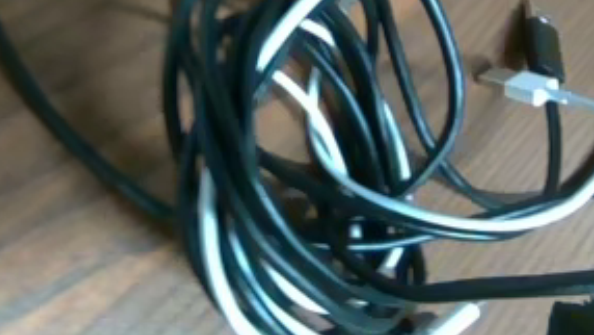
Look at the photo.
how far away is pixel column 287, row 96 from the camera in this shot 22.2 cm from the camera.
how far away is pixel column 399, row 232 from the camera in this shot 20.4 cm from the camera.
how far away is pixel column 532, row 155 from the camera in this shot 27.8 cm from the camera.
how far away is pixel column 526, row 246 from the camera in this shot 26.8 cm from the camera.
